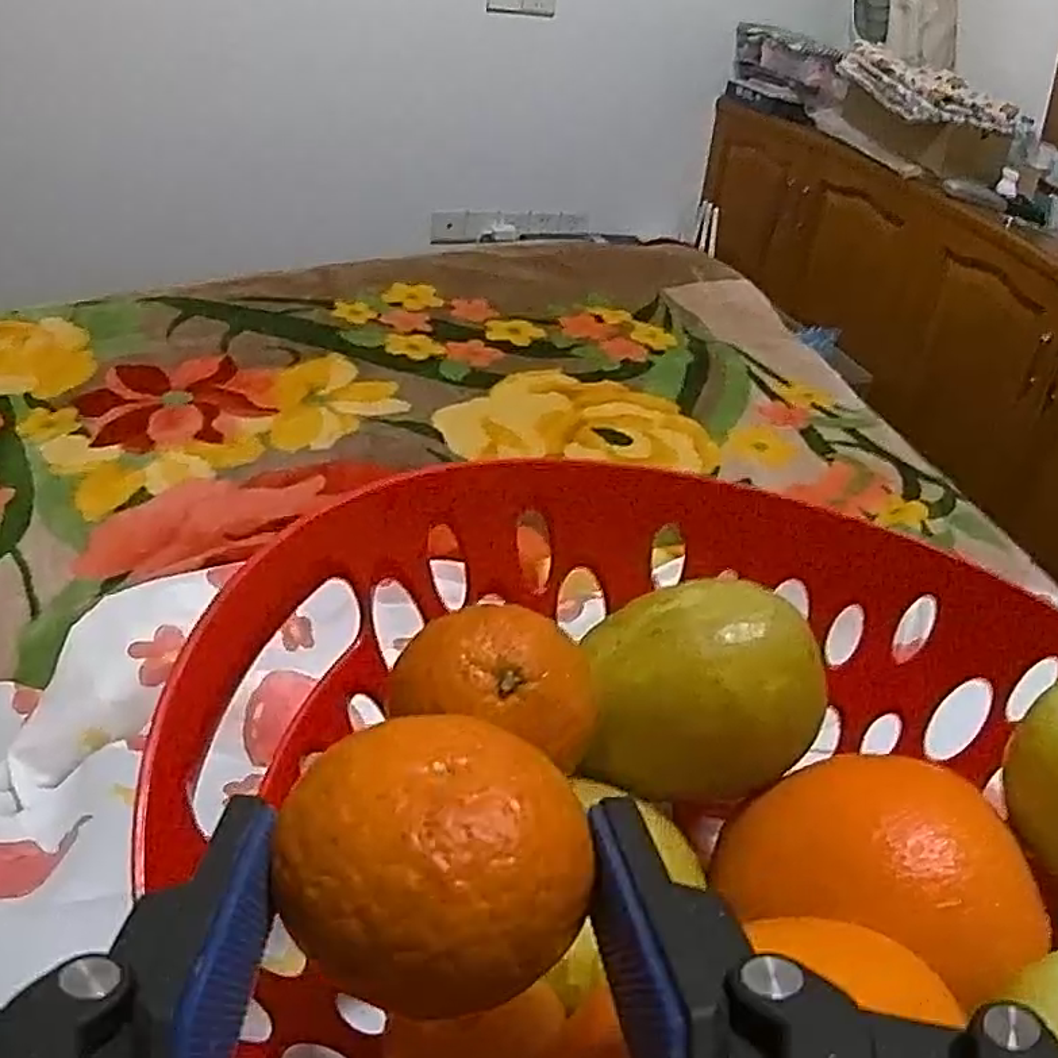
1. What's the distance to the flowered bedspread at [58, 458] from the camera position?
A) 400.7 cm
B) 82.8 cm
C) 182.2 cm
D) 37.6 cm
B
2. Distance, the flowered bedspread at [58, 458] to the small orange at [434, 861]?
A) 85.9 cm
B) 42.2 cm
A
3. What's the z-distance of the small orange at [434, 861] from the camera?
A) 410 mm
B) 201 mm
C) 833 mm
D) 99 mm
D
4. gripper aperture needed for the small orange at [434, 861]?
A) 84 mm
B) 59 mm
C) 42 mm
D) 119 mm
C
